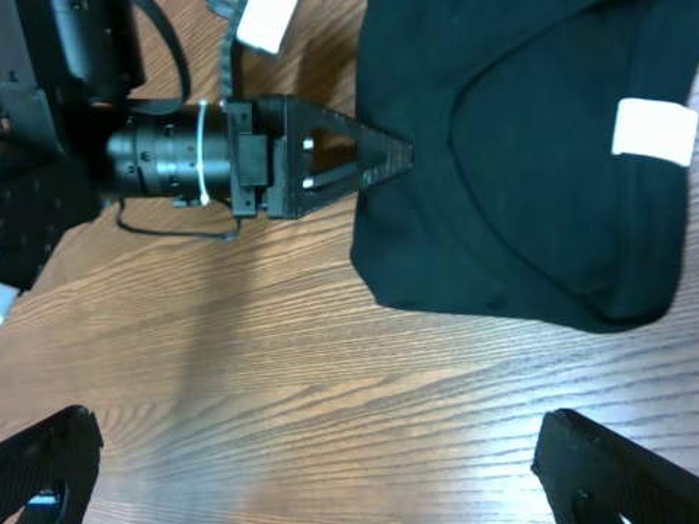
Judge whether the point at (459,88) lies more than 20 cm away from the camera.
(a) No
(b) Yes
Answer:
b
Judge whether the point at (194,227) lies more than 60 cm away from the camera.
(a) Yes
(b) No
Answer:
b
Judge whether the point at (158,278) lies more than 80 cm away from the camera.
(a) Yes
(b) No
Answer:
b
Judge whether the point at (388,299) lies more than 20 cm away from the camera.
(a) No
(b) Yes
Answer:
b
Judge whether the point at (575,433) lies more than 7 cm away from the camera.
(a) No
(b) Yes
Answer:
b
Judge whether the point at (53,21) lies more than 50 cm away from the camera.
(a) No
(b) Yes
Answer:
a
